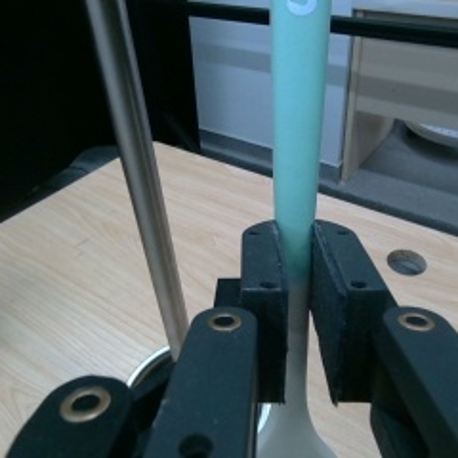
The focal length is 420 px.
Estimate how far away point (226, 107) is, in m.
1.90
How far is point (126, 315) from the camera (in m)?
0.48
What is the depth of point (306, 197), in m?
0.10
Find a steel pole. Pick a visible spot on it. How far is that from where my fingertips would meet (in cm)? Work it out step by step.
Where the fingertips would meet: pixel (291, 252), depth ≈ 11.2 cm
Steel pole: pixel (132, 163), depth ≈ 22.6 cm
Forward = object depth - fingertip depth = 22.6 - 11.2 = 11.4 cm
Right of the fingertips ≈ -7.8 cm
Down from the fingertips ≈ -4.2 cm
Distance = √(forward² + right² + down²) = √(11.4² + (-7.8)² + (-4.2)²) = 14.4 cm
